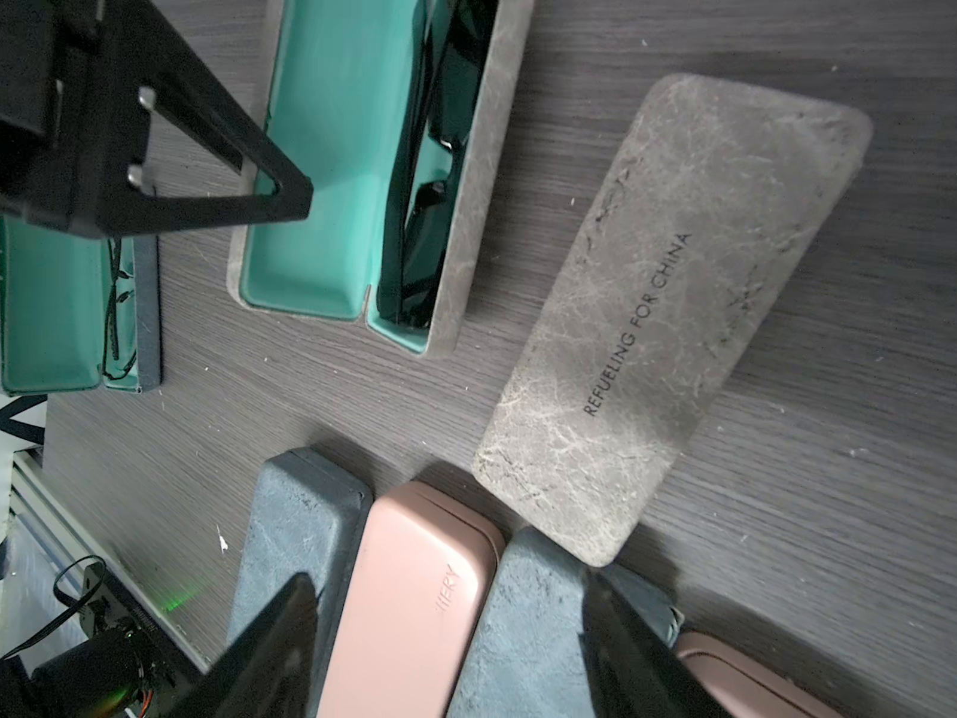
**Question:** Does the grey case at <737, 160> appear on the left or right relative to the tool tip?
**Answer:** right

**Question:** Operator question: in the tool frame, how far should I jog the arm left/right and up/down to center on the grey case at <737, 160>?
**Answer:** right: 3.4 in / up: 3.3 in

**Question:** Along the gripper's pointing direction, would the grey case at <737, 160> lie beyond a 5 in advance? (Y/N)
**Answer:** N

